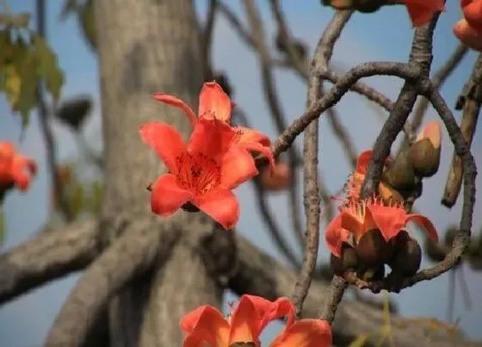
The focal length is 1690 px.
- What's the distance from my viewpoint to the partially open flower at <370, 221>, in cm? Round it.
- approx. 122 centimeters
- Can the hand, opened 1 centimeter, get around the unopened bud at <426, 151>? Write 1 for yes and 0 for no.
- 0
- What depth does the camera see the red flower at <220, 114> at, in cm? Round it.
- approx. 128 centimeters
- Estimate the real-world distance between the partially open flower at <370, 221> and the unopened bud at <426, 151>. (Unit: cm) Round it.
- approx. 14 centimeters
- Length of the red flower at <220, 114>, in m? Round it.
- approx. 0.10 meters
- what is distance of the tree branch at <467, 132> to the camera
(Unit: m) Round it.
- approx. 1.37 meters
